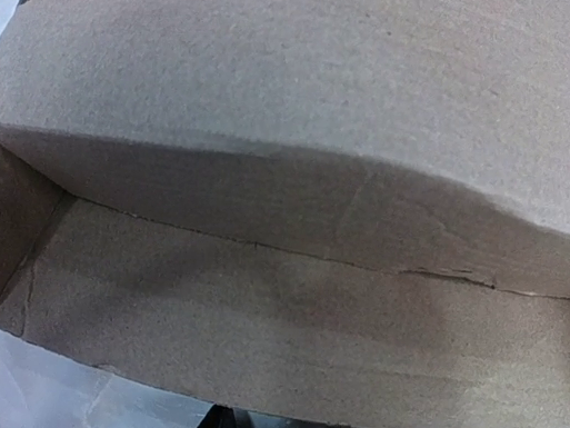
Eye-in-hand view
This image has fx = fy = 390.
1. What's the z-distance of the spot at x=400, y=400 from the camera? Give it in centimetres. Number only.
7.7
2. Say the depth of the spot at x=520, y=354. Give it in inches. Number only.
3.3
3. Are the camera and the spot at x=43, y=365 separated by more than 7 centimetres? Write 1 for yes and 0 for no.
1
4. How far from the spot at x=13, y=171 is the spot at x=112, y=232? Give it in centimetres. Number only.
3.0
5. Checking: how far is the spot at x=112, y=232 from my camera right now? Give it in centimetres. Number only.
9.3
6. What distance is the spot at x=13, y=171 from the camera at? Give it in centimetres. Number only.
7.6
